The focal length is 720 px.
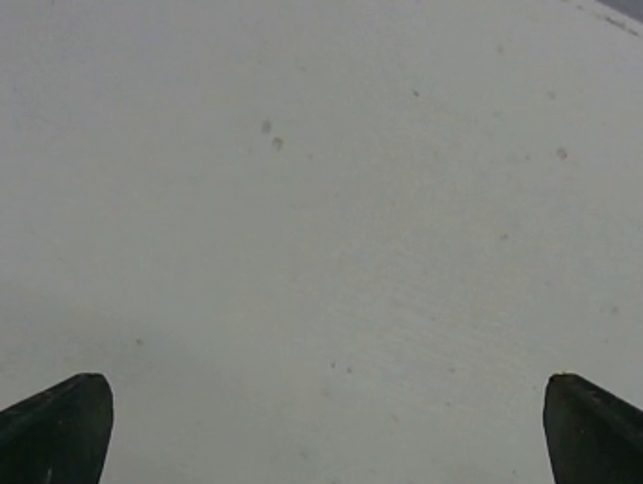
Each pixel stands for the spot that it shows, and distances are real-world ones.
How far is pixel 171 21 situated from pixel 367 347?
0.211 m

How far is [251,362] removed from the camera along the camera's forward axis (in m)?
0.322

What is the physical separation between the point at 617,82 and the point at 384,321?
0.882 feet

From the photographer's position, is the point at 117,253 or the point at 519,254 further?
the point at 519,254

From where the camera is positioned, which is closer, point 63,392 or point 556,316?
point 63,392

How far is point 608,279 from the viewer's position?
40.5 cm

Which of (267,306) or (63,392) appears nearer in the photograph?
(63,392)

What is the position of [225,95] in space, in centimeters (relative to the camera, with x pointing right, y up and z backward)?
(-5.1, 7.7, -39.5)

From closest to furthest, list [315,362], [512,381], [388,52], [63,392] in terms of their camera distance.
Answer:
[63,392]
[315,362]
[512,381]
[388,52]

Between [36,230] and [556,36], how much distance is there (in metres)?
0.363

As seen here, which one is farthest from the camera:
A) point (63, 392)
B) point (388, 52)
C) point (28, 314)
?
point (388, 52)

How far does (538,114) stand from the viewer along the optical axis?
17.93 inches

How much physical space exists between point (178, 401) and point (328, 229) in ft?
0.386

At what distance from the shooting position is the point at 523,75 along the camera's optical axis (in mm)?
470

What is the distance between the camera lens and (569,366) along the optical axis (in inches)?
14.47

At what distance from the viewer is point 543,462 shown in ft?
1.100

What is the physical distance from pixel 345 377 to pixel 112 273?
115mm

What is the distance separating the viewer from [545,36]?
1.629 feet

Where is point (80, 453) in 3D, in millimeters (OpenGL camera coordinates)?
(-44, -39, -132)

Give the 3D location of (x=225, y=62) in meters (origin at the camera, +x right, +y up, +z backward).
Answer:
(-0.052, 0.097, -0.406)

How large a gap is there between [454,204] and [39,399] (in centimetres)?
30.6

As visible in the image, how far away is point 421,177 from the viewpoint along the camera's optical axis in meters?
0.404

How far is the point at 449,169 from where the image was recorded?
0.412m
